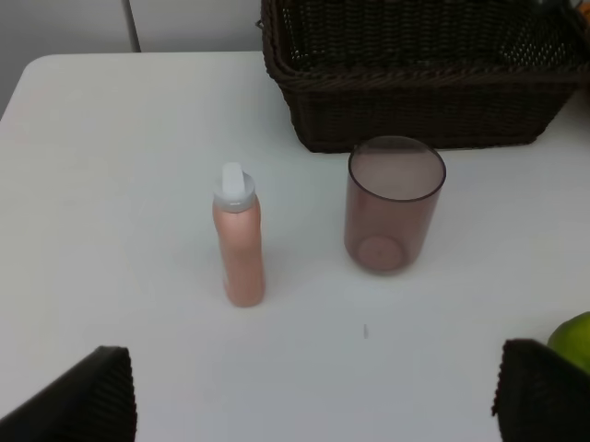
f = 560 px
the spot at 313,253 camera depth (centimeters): 47.5
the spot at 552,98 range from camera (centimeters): 49.5
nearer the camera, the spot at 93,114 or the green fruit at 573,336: green fruit at 573,336
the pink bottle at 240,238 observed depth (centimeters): 38.0
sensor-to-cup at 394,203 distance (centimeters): 38.2
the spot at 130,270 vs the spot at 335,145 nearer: spot at 130,270
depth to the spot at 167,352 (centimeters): 41.5
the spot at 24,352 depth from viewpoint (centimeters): 41.5
